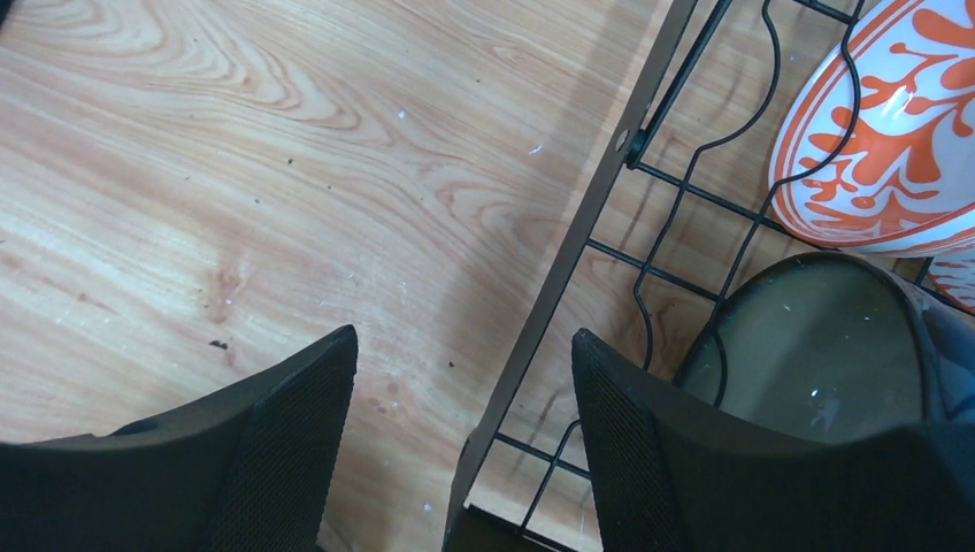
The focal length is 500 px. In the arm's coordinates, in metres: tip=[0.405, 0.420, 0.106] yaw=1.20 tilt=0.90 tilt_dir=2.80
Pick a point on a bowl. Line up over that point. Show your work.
Bowl: pixel (884, 204)
Where the gripper would land: (476, 321)
Error right in the picture ≈ 0.157 m
Error up in the picture ≈ 0.048 m
Picture right, in the arm's axes = (cos(yaw), sin(yaw)) = (cos(1.20), sin(1.20)) = (0.362, 0.932)
Picture up, in the arm's axes = (-sin(yaw), cos(yaw)) = (-0.932, 0.362)
Move = error right · picture right + error up · picture up = 0.157 · (0.362, 0.932) + 0.048 · (-0.932, 0.362) = (0.012, 0.164) m
Goal = tip + move = (0.405, 0.420) + (0.012, 0.164) = (0.417, 0.584) m
Distance to move = √(0.012² + 0.164²) = 0.164 m
Lined up already (within 0.02 m)? 0.164 ≥ 0.02, so no
